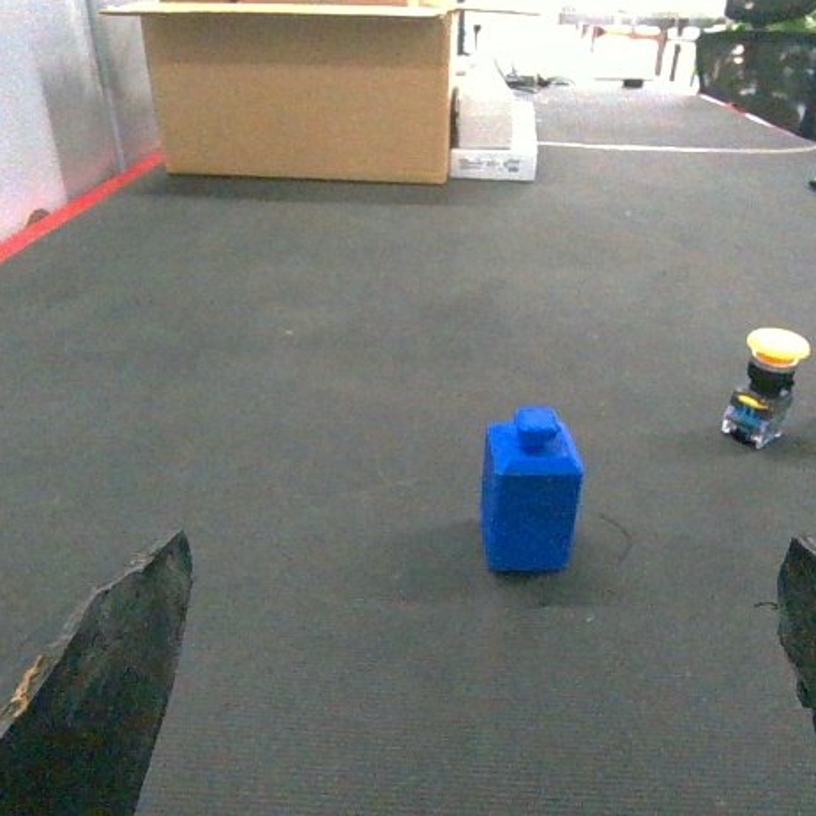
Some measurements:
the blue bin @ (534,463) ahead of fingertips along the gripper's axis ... 0.225 m
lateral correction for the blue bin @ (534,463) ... Right
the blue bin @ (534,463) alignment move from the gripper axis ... 0.049 m right / 0.139 m down
